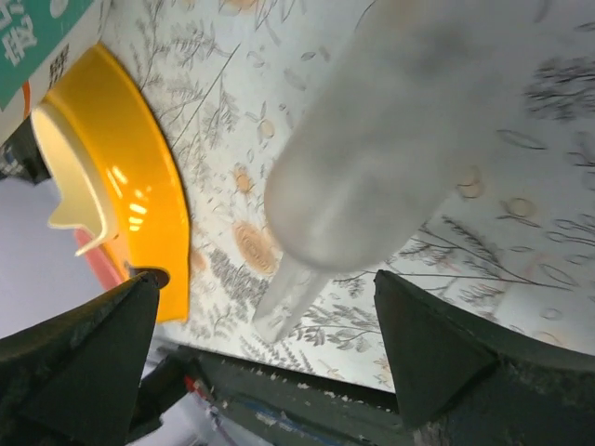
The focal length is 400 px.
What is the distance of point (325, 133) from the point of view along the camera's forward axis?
0.17 metres

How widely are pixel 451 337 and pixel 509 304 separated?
8.3cm

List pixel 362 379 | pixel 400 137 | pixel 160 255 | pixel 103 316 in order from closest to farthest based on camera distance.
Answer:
pixel 103 316 < pixel 400 137 < pixel 362 379 < pixel 160 255

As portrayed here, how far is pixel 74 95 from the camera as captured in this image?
0.28 metres

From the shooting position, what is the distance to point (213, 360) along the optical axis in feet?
1.61

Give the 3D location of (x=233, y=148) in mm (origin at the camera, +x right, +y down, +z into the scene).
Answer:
(-37, -43, 231)

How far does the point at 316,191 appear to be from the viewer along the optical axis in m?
0.18

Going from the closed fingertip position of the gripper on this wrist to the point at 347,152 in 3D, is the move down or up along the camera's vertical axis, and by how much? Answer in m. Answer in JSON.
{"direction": "up", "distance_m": 0.049}

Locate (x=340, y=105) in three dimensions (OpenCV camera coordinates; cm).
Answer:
(1.7, -4.7, 16.4)

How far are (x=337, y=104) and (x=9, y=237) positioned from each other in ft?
2.81

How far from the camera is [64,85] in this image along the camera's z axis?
27.9 centimetres

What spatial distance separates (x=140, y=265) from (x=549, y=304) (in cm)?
31.4

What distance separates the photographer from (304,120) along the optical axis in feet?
0.59

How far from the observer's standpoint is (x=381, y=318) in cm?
13.9

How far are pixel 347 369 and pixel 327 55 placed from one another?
0.20 metres

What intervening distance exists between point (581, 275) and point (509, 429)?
86 mm

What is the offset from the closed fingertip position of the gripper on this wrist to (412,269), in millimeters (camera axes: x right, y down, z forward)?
(62, 1, 33)

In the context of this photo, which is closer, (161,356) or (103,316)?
(103,316)

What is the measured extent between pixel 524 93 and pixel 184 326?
0.48m

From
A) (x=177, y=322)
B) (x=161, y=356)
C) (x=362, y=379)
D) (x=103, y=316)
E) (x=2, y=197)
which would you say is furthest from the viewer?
(x=2, y=197)

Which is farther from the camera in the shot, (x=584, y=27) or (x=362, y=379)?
(x=362, y=379)

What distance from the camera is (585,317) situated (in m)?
0.14

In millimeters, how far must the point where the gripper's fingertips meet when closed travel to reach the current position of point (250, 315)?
200

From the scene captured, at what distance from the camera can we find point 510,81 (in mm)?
118

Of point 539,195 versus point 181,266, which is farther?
point 181,266

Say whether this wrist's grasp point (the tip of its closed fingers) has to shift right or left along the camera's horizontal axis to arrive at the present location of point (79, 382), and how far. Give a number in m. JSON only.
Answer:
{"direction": "left", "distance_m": 0.035}

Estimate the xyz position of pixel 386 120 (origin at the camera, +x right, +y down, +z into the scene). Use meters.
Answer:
(0.033, -0.038, 0.153)
